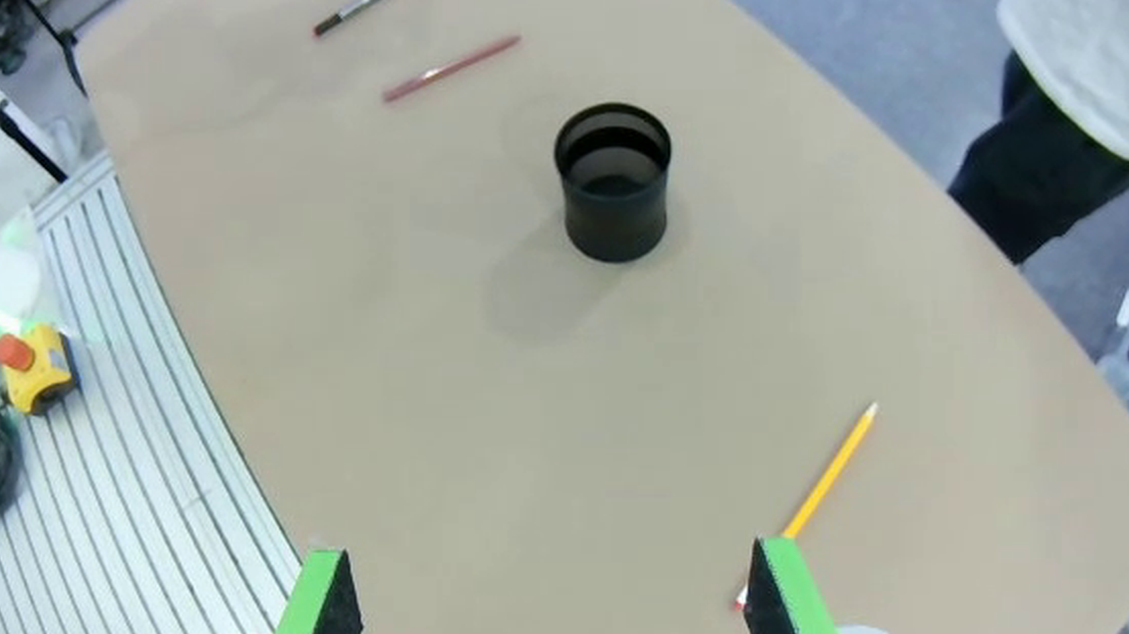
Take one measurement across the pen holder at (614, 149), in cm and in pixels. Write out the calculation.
True size ≈ 12.1 cm
Edge pixels: (613, 104), (613, 261)
Apparent size = 261 − 104 = 157 px
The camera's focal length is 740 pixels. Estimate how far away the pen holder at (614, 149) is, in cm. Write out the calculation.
Depth = focal length × true size / apparent size = 740 × 12.1 / 157 = 57.0 cm
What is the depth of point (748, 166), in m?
0.598
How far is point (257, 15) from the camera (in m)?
0.731
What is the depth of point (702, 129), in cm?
61.5
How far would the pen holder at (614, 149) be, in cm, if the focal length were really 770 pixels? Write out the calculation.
Depth = focal length × true size / apparent size = 770 × 12.1 / 157 = 59.3 cm
